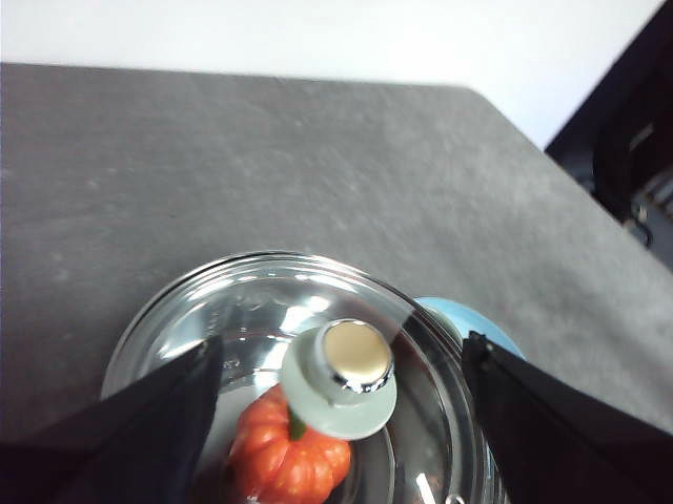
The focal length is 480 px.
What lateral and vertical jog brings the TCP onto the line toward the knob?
0.1 centimeters left; 7.3 centimeters down
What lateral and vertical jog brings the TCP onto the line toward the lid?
1.4 centimeters left; 6.5 centimeters down
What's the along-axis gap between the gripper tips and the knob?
8.9 centimeters
